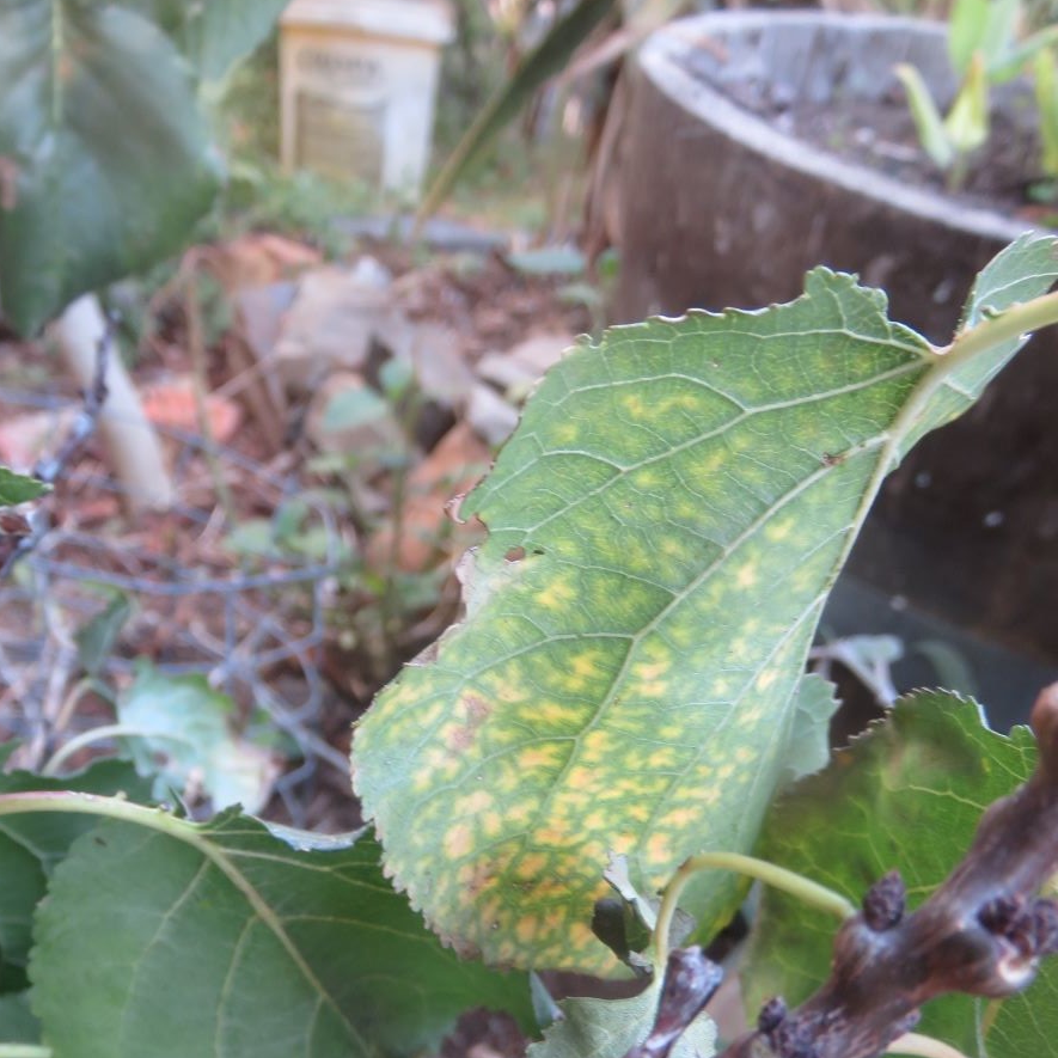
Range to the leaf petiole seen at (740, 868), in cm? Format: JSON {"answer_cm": 20.2}
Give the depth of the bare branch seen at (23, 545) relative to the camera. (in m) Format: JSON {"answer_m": 0.308}
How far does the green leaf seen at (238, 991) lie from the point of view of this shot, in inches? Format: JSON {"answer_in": 10.1}
